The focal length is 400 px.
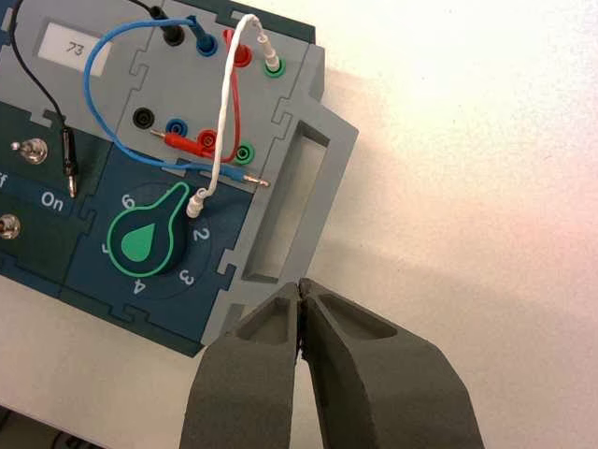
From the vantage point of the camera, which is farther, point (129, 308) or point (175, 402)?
point (175, 402)

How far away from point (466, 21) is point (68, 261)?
0.349 m

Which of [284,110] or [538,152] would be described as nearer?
[284,110]

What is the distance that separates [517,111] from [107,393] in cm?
41.4

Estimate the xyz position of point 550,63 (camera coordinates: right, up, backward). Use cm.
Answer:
(19.6, 12.6, -31.9)

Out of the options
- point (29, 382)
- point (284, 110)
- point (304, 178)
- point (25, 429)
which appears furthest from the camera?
point (25, 429)

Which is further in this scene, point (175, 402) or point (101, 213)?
point (175, 402)

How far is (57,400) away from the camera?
343mm

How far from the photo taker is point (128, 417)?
1.109 ft

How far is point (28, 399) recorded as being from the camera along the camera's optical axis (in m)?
0.345

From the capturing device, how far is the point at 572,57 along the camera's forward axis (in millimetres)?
318

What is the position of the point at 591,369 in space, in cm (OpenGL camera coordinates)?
(22.2, -11.1, -31.4)

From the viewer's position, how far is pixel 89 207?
0.826 feet

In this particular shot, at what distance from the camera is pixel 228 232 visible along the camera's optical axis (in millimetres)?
246

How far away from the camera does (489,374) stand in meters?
0.319

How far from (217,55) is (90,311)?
0.603 feet

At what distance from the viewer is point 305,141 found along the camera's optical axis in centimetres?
28.6

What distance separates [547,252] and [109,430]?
393 mm

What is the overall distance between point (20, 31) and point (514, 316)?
41.5 cm

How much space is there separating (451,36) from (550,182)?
140 millimetres

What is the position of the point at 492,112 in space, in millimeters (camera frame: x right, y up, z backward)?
(153, 88, -321)

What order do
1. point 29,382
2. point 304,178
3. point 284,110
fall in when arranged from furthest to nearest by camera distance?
point 29,382
point 304,178
point 284,110

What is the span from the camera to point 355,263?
327 millimetres
